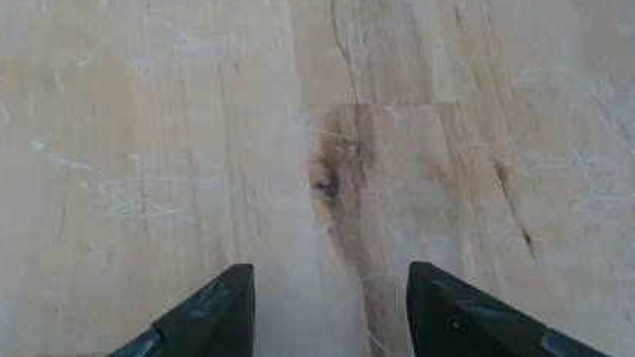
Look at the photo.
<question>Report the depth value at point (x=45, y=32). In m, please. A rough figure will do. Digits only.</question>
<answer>0.12</answer>
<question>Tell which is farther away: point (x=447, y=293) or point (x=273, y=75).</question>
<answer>point (x=273, y=75)</answer>
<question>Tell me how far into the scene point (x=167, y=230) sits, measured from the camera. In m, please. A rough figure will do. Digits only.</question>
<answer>0.11</answer>
